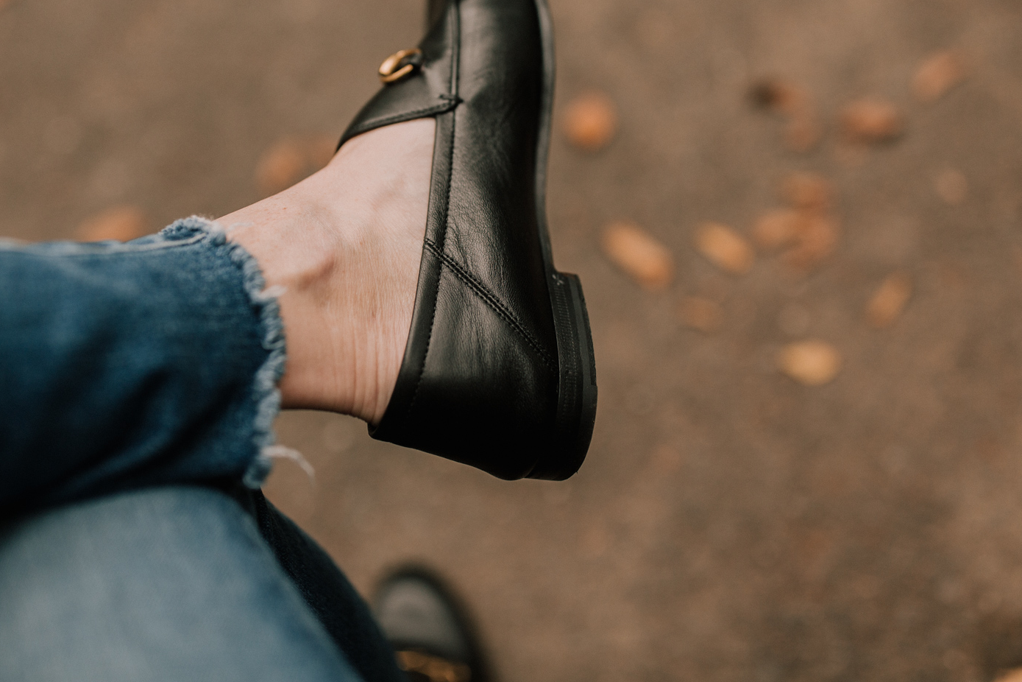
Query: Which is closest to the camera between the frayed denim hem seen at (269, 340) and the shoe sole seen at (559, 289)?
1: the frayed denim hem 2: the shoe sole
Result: 1: the frayed denim hem
